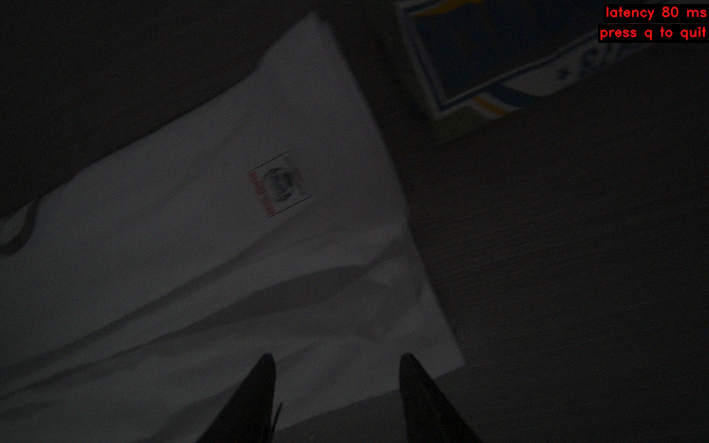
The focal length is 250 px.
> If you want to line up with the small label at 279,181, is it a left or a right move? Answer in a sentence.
To grasp the small label at 279,181, the jaws have to slide left.
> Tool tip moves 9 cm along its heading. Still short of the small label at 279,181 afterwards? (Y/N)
Y.
